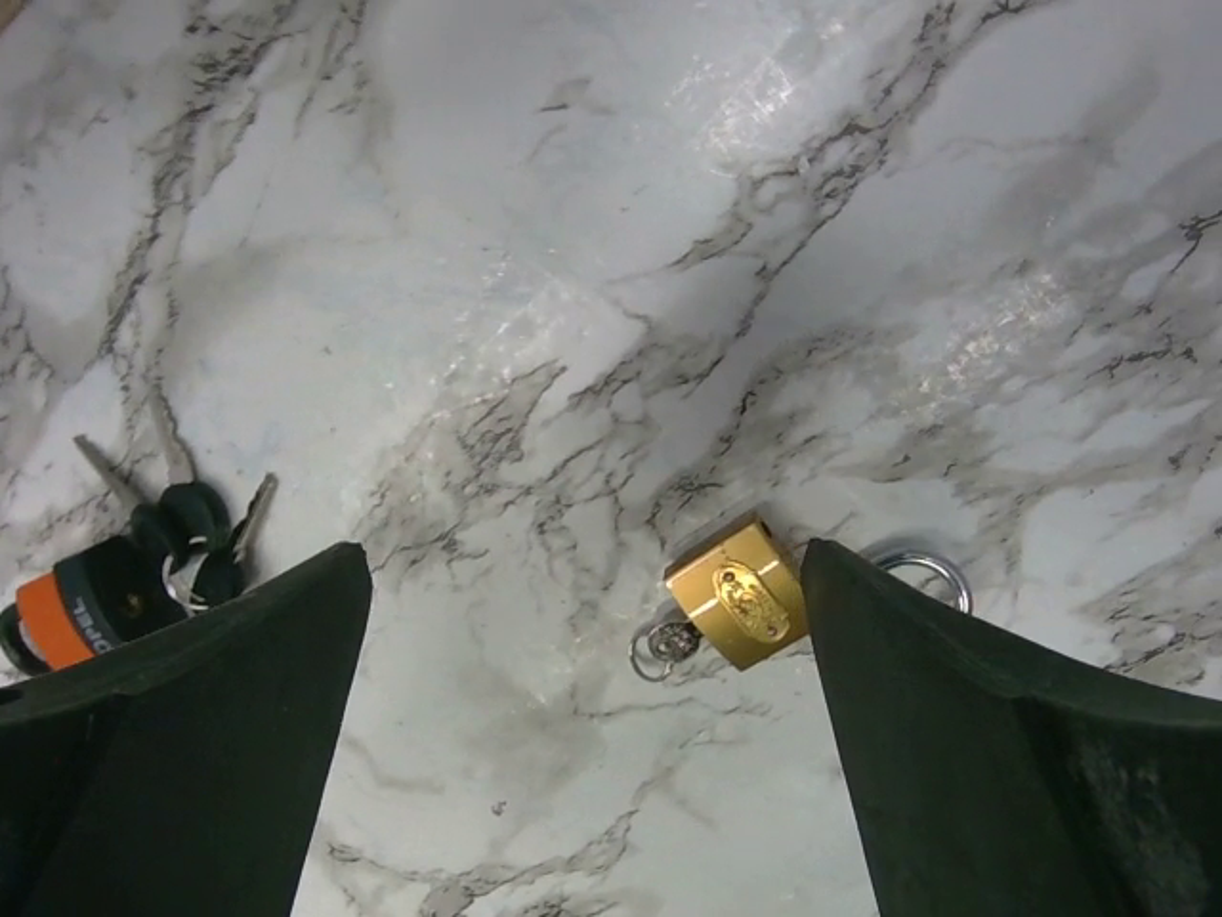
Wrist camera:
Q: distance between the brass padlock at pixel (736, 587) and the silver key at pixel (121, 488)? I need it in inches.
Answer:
7.9 in
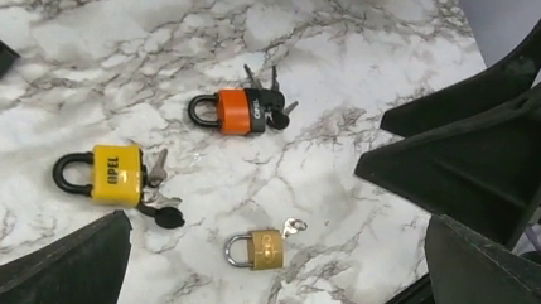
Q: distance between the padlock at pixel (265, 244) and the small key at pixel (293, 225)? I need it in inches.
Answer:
2.0 in
